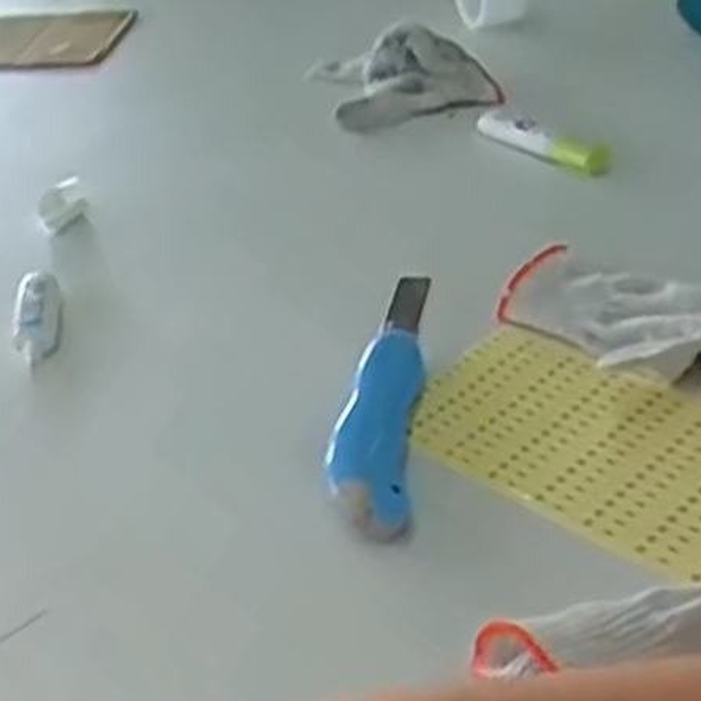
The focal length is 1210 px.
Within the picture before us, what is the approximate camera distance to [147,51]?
111.0 cm

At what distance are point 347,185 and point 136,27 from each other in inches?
14.00

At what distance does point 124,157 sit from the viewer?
42.13 inches

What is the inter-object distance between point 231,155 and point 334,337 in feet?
0.586

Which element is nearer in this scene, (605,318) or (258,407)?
(605,318)

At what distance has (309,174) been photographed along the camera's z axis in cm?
96.9

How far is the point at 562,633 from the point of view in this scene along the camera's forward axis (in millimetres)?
450

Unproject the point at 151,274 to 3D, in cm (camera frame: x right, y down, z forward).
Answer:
(-17.7, -6.7, 106.0)

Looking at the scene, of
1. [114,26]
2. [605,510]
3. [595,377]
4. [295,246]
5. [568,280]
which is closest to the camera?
[605,510]

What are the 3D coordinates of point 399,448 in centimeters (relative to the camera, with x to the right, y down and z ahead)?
(2.2, 4.5, 56.4)

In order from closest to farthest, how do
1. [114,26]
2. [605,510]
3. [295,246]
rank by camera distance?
[605,510] < [295,246] < [114,26]

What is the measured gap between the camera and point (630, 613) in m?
0.452

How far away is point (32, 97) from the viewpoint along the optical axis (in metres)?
1.077

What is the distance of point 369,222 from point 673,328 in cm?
38.0

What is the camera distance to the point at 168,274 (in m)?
1.055

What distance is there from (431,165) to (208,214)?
23.0 centimetres

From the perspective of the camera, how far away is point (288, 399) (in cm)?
101.7

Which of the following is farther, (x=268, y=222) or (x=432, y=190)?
(x=268, y=222)

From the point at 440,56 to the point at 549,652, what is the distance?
2.026 feet

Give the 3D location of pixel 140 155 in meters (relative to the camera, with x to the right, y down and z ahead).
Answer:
(-0.188, -0.174, 1.062)

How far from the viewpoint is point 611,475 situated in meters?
0.548

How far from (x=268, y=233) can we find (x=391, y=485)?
0.506 m

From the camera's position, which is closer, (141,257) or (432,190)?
(432,190)
